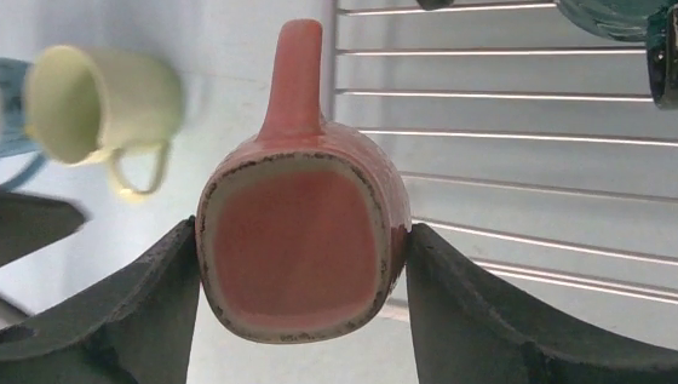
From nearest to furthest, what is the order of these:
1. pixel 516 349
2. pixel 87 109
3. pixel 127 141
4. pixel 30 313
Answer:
1. pixel 516 349
2. pixel 127 141
3. pixel 87 109
4. pixel 30 313

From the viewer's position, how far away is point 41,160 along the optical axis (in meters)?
0.489

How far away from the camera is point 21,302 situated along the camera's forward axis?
568 mm

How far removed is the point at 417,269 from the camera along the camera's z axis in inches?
5.03

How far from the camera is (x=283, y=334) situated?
0.120 meters

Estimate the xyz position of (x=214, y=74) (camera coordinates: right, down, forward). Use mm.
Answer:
(-100, -94, 409)

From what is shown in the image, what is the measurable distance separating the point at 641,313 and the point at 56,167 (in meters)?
0.505

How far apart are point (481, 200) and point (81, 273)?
0.400 m

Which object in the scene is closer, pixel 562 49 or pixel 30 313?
pixel 562 49

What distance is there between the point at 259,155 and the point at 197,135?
1.080 feet

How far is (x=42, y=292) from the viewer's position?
0.547 metres

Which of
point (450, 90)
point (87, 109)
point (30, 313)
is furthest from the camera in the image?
point (30, 313)

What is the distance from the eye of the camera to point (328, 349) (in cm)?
40.8

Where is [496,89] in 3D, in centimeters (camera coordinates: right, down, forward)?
(9.7, -6.4, 32.4)

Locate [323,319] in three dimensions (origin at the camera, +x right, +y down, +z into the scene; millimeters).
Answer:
(-4, 28, 118)

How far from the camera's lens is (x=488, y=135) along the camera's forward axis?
331 millimetres

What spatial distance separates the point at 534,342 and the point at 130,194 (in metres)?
0.358

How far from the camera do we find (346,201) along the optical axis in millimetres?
115

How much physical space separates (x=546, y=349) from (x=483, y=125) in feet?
0.919

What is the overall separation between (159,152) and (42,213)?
0.660ft

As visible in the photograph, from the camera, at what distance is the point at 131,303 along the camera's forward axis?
0.284ft

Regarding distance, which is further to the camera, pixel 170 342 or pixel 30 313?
pixel 30 313

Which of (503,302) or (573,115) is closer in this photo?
(503,302)
